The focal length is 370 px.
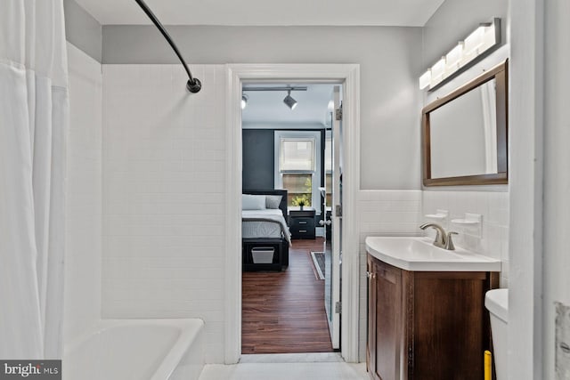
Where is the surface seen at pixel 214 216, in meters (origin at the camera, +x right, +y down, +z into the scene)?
(-0.51, 0.19, 2.66)

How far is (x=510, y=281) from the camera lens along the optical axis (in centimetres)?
51

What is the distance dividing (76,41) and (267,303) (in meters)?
2.82

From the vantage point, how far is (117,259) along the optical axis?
8.70 feet

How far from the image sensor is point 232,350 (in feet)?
8.63

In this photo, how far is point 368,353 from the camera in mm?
2400

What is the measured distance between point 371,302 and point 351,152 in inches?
40.7

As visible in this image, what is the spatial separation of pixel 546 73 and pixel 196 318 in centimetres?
263

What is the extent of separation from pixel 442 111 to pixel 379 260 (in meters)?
1.06

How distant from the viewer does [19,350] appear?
0.66 meters

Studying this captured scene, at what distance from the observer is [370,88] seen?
267cm

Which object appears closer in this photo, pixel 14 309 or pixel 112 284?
pixel 14 309

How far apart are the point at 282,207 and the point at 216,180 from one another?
5.08 metres

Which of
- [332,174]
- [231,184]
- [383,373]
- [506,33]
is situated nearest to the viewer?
[506,33]

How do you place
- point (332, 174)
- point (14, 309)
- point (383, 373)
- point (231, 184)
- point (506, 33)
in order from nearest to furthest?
1. point (14, 309)
2. point (506, 33)
3. point (383, 373)
4. point (231, 184)
5. point (332, 174)

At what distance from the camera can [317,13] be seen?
2.48 m

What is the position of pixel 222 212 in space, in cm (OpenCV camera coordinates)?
(-45, 16, 265)

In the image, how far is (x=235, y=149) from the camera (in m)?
2.65

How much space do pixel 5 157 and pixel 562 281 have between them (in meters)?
0.87

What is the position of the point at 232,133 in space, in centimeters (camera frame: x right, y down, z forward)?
(-38, -41, 264)

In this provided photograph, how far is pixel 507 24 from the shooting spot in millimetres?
1711

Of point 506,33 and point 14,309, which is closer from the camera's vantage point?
point 14,309

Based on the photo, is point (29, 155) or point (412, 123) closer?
point (29, 155)
